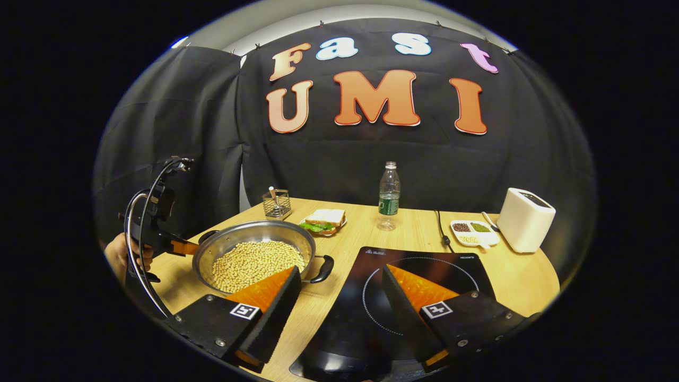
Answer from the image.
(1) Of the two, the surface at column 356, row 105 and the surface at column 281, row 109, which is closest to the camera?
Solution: the surface at column 356, row 105
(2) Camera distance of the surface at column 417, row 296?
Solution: 8.6 cm
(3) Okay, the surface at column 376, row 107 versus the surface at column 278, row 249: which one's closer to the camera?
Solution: the surface at column 278, row 249
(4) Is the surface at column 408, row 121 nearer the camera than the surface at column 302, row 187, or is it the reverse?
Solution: the surface at column 408, row 121
